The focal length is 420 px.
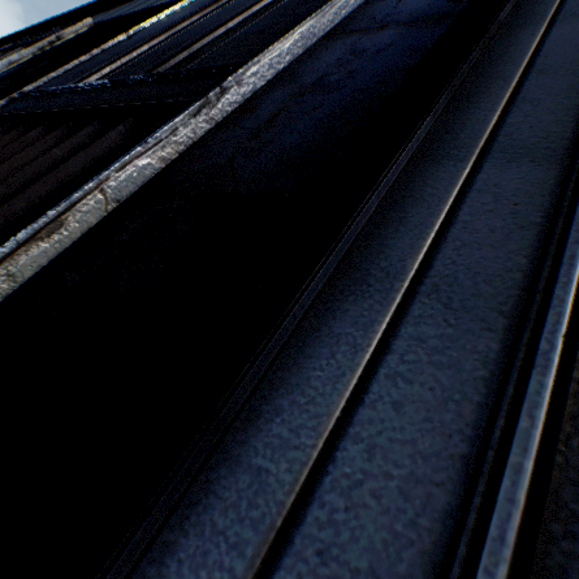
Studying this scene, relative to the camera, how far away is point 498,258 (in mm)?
1491

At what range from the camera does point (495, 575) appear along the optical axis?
902 mm

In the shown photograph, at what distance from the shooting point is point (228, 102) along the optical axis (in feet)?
10.7

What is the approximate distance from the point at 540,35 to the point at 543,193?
1743 millimetres

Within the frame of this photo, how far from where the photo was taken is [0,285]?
7.32ft

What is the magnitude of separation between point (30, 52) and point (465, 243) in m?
13.3

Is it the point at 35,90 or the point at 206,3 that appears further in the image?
the point at 206,3

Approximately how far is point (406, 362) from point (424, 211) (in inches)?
30.3

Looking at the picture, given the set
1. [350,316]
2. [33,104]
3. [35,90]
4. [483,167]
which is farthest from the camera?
[35,90]

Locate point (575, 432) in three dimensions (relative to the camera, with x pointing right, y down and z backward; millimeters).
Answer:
(701, 349, -1042)

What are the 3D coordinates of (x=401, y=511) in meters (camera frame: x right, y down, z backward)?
(0.27, 0.54, -1.03)

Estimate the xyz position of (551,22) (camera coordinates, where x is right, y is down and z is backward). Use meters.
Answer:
(1.76, -1.80, -2.77)

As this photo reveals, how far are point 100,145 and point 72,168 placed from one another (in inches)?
12.4

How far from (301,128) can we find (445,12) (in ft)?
6.49

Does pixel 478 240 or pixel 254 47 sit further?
pixel 254 47

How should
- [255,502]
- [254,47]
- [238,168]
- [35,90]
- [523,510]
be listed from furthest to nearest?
[35,90], [254,47], [238,168], [255,502], [523,510]

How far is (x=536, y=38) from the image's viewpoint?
266cm

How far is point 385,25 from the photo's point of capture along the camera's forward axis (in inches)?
147

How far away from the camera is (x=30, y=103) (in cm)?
534

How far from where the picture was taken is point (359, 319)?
1481 mm

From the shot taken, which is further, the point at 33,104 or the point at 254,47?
the point at 33,104

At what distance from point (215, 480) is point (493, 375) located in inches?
33.6

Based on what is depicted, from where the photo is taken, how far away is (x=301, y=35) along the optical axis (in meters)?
3.81
